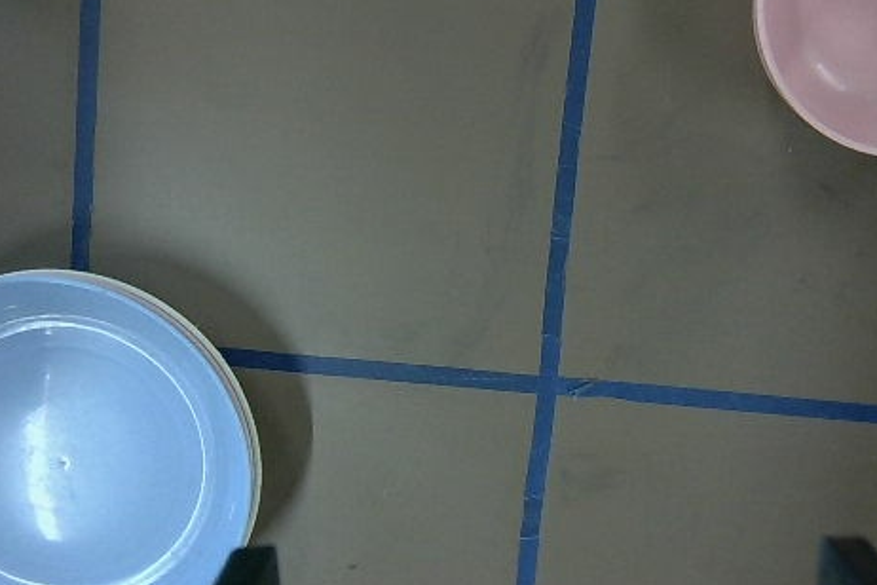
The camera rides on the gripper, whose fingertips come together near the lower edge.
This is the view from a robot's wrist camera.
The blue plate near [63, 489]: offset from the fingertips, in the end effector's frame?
9.1 in left; 4.1 in down; 11.5 in forward
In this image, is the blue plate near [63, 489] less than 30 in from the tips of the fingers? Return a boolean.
True
